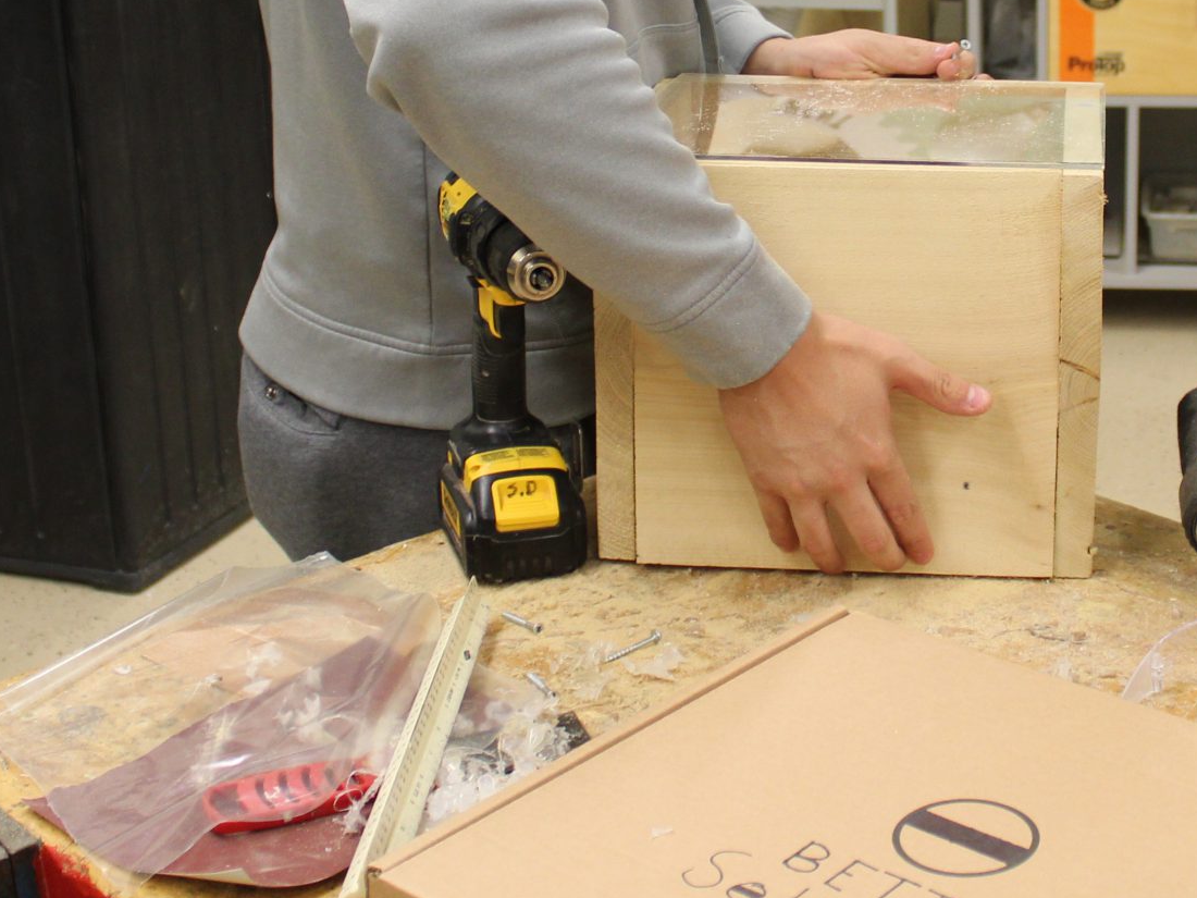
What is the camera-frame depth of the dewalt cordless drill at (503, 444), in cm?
115.1
